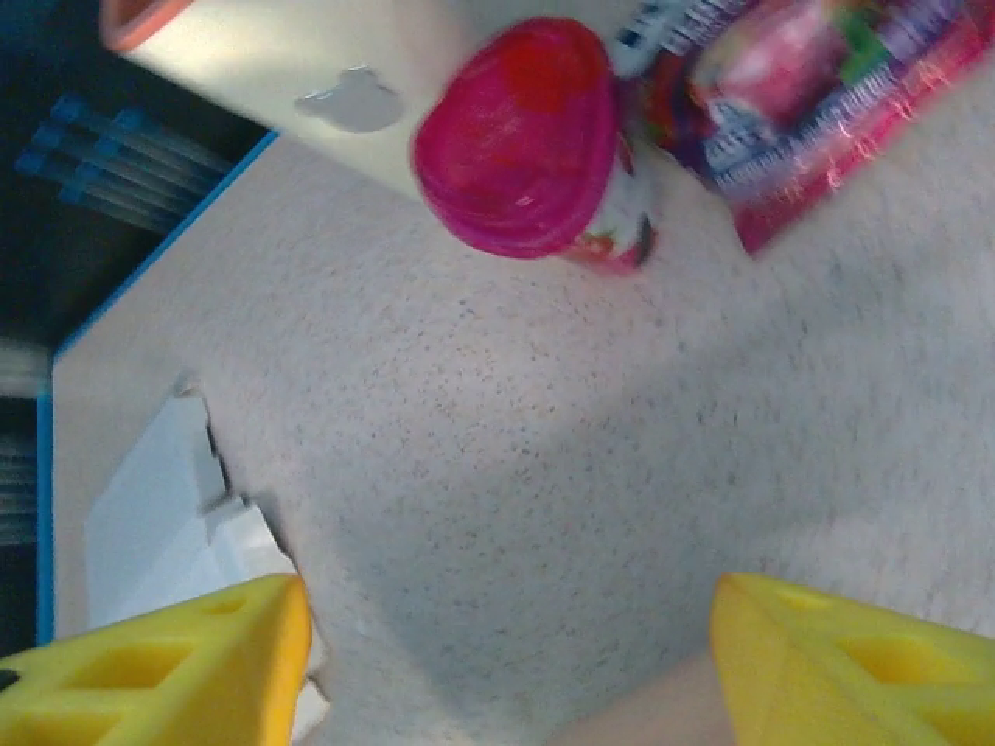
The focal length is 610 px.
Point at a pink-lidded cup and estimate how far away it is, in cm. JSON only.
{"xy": [530, 171], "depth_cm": 23.7}
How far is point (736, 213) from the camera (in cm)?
27.6
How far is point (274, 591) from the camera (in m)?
0.083
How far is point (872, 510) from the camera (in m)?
0.245
